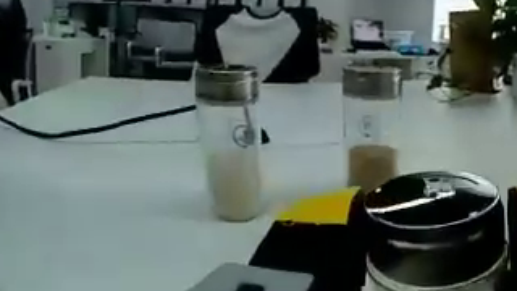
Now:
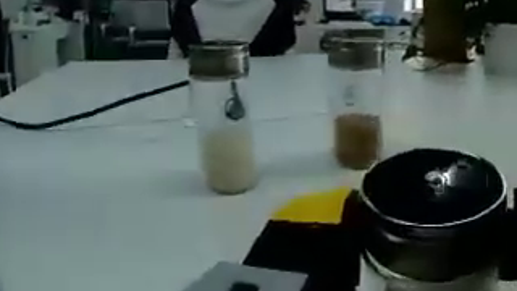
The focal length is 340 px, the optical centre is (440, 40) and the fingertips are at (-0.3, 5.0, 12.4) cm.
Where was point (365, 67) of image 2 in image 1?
[380, 96]
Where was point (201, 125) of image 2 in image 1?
[208, 149]
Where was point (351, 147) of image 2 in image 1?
[364, 179]
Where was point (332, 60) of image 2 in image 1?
[345, 89]
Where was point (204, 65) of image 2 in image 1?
[210, 89]
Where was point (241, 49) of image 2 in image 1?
[249, 74]
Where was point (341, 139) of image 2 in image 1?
[355, 170]
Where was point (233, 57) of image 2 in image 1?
[241, 82]
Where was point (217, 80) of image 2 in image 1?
[226, 104]
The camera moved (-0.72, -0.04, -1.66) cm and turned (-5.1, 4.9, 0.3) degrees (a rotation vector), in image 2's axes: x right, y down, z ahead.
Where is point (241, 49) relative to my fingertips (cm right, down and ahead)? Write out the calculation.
Same point in image 1: (249, 74)
Lens distortion: too large to triangulate
Depth ≈ 23.2 cm
Right of the camera ≈ -15.5 cm
Down from the camera ≈ 0.7 cm
From the fingertips = (right, down, depth) - fingertips = (-15.5, 0.7, 23.2) - (-0.3, 5.0, 12.4) = (-15.2, -4.3, 10.8) cm
If I closed now, would that point be between the fingertips? no
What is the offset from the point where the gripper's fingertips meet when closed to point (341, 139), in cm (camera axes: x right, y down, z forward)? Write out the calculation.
Same point in image 1: (355, 170)
Lens distortion: significant, but it mostly cancels in the depth
Without the rotation = (355, 170) rotated by (5.1, -4.9, -0.3) degrees = (327, 140)
Parallax in x = 327 - 341 = -14 px
Pixels from centre = 327 - 440 = -113 px
Depth = (focal length · move right - pixels from centre · move ahead) / parallax = (340 · (-0.72) - (-113) · (-1.66)) / (-14) = (-244.8 - 187.58) / (-14) = -432.38 / (-14) = 30.9 cm
Right of the camera ≈ -9.6 cm
Down from the camera ≈ 9.6 cm
From the fingertips = (right, down, depth) - fingertips = (-9.6, 9.6, 30.9) - (-0.3, 5.0, 12.4) = (-9.3, 4.6, 18.5) cm
If I closed now, would that point be between the fingertips? no
